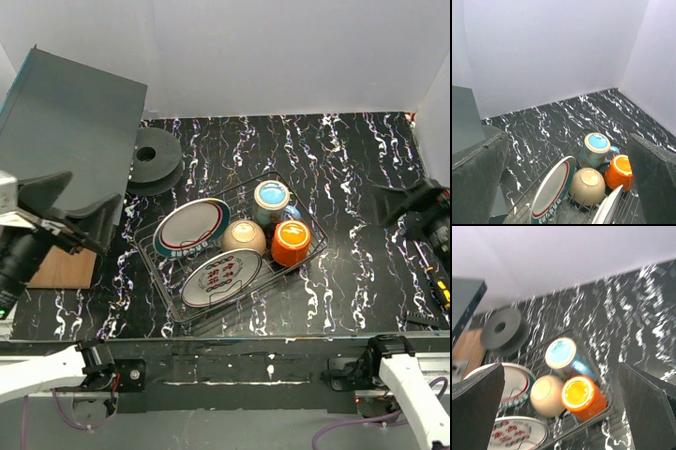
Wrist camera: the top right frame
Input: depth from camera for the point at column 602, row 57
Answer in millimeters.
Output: Approx. 1006 mm
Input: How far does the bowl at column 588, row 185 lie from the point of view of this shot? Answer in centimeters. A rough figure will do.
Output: Approx. 57 cm
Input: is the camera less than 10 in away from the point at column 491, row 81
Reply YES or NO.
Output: NO
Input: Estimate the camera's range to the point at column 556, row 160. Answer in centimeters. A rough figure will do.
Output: Approx. 73 cm
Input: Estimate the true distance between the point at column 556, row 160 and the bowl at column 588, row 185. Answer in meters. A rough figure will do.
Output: Approx. 0.19 m
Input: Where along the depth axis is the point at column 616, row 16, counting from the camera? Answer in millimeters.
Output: Approx. 896 mm
